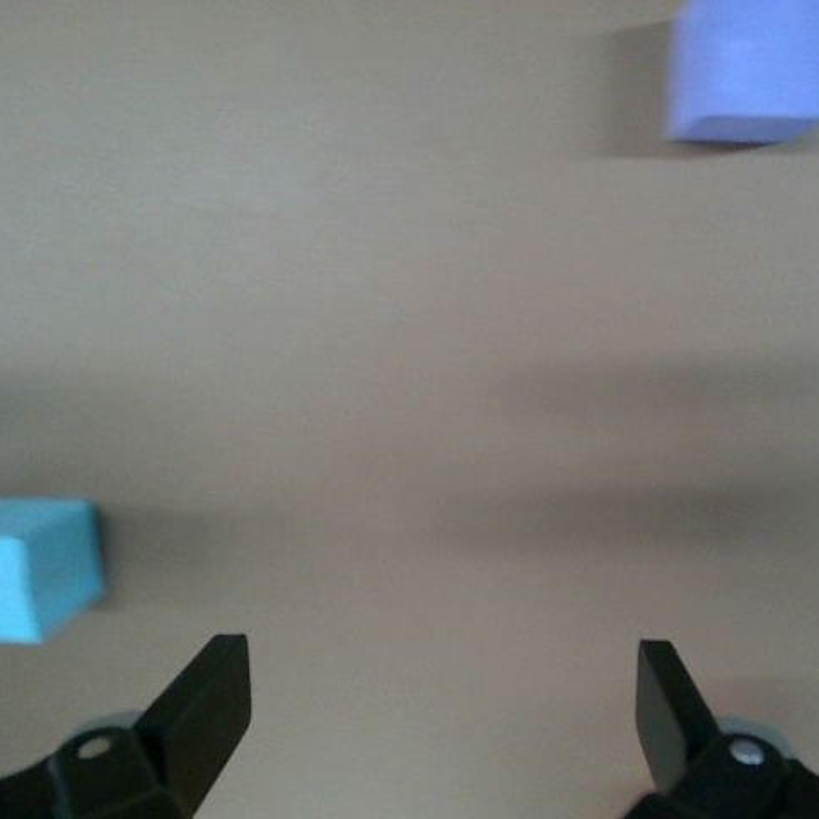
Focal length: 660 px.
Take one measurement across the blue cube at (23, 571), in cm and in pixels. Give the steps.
True size ≈ 8.7 cm
Edge pixels: (23, 499), (23, 644)
Size in pixels = 644 − 499 = 145 px
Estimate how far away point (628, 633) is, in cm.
41.5
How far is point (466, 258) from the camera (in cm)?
36.9
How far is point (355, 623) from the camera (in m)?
0.42
